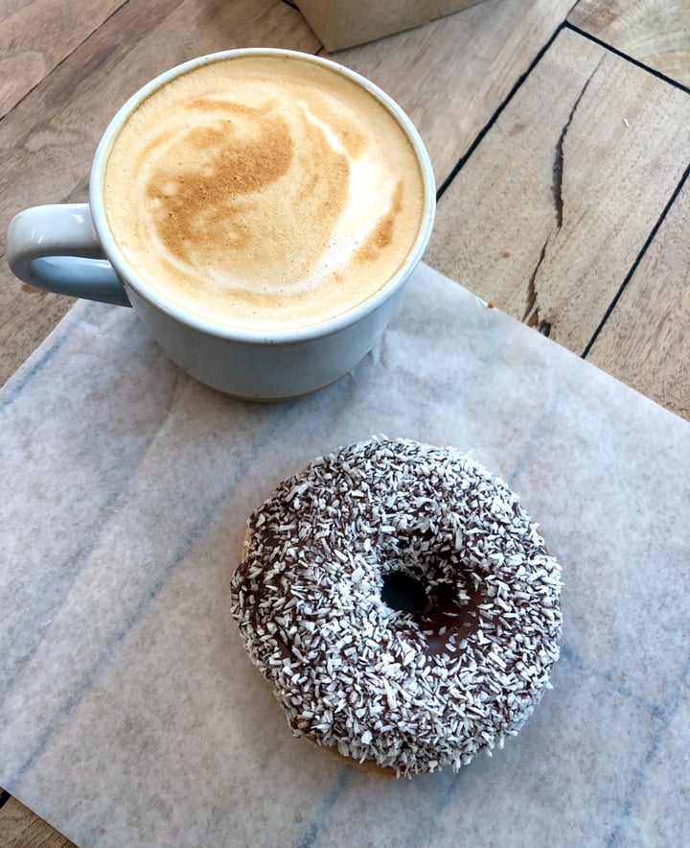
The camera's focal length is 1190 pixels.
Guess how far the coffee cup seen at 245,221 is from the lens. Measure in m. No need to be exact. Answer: 0.33
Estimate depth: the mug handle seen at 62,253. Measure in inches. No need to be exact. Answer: 13
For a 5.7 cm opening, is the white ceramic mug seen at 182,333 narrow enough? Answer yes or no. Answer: no
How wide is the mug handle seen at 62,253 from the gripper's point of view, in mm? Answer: 27
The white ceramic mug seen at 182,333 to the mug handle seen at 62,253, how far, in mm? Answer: 41
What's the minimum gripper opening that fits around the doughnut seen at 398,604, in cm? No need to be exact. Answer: 9
